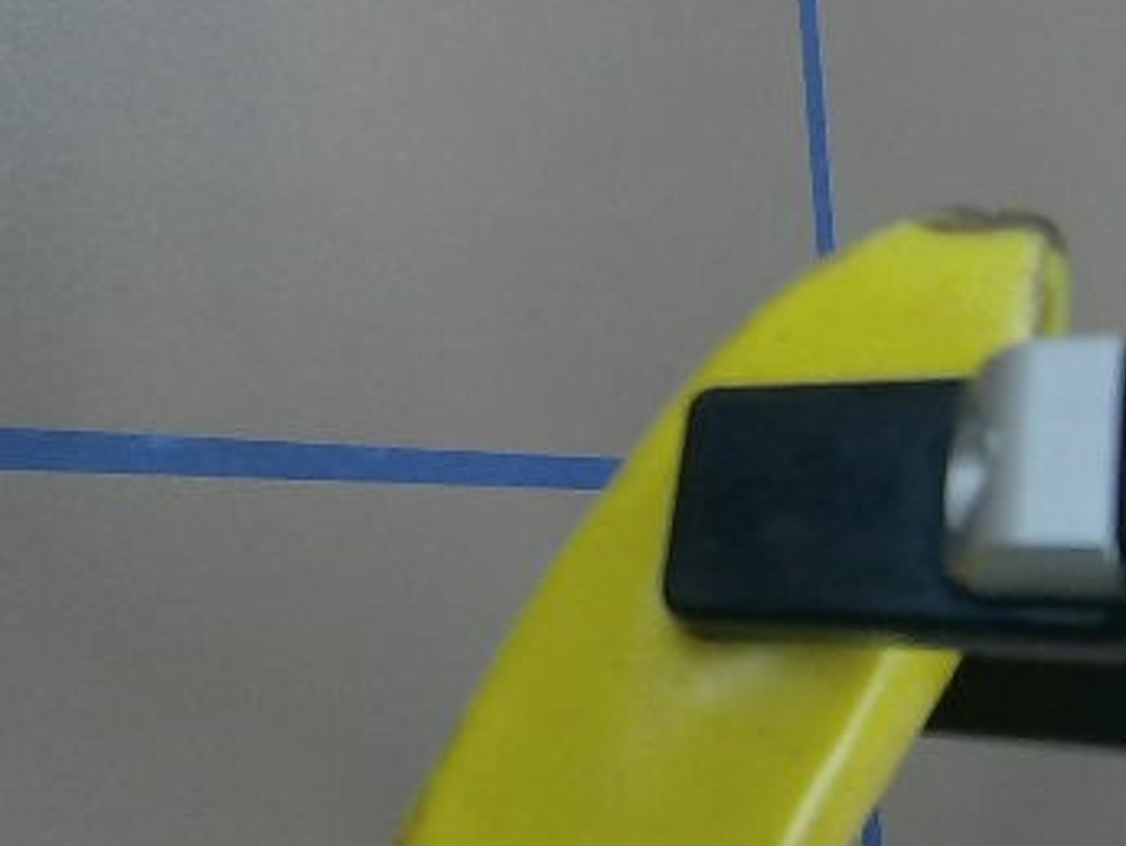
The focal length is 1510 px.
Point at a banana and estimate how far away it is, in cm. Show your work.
Location: (647, 801)
Opposite edges: (495, 665), (851, 844)
Size in pixels = √((851 - 495)² + (844 - 665)²) = 398 px
True size ≈ 3.5 cm
Distance = focal length × true size / size in pixels = 1510 × 3.5 / 398 = 13.3 cm
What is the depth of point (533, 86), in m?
0.470
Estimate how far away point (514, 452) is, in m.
0.447
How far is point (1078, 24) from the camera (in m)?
0.673
